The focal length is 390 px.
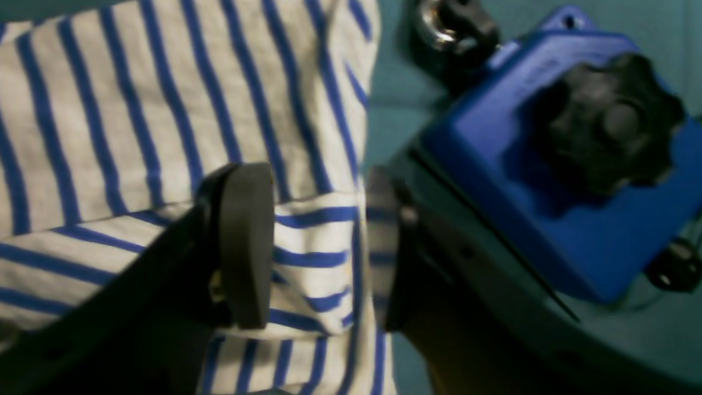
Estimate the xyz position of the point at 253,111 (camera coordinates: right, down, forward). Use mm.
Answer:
(-44, -38, 169)

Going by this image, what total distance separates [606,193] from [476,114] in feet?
0.216

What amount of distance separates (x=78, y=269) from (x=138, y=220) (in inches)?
1.23

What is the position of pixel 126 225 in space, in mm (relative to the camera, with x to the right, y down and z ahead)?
(-99, 12, 160)

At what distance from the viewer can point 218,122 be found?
6.64 inches

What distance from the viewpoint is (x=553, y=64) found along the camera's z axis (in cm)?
19.5

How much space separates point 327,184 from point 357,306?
7.2cm

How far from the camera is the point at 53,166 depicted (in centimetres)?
15.6

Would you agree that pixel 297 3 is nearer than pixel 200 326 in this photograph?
No

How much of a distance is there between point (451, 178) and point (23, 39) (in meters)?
0.215

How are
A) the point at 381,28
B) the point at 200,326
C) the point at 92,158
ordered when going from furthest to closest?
1. the point at 381,28
2. the point at 92,158
3. the point at 200,326

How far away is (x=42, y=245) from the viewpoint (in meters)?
0.151

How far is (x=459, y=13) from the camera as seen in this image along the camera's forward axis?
0.195 meters

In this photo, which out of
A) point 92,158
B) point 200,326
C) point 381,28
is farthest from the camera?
point 381,28

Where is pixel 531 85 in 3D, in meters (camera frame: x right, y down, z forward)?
(0.085, -0.053, 0.193)

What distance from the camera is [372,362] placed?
192mm

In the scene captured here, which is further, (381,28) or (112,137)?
(381,28)

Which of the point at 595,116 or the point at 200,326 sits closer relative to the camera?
the point at 200,326

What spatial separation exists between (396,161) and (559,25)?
0.106m

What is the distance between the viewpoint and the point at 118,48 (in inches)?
6.43

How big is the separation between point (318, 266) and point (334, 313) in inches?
0.90

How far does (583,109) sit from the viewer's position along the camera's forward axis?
17.6cm

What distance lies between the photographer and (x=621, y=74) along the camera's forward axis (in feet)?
0.588
